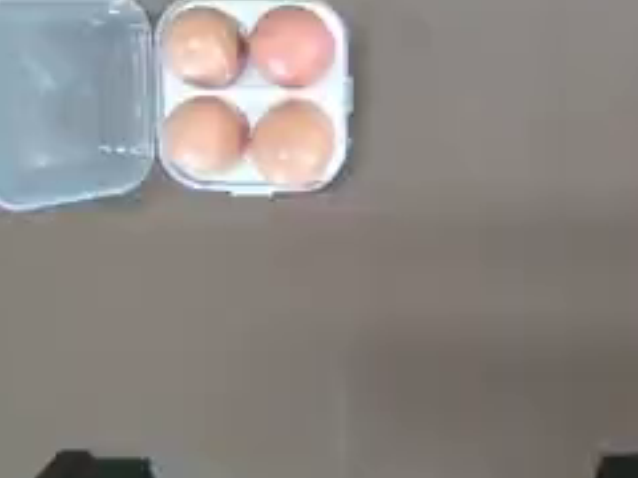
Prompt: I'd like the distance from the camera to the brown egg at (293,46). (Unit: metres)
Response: 0.52 m.

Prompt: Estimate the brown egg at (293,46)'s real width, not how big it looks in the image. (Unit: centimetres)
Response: 4 cm.

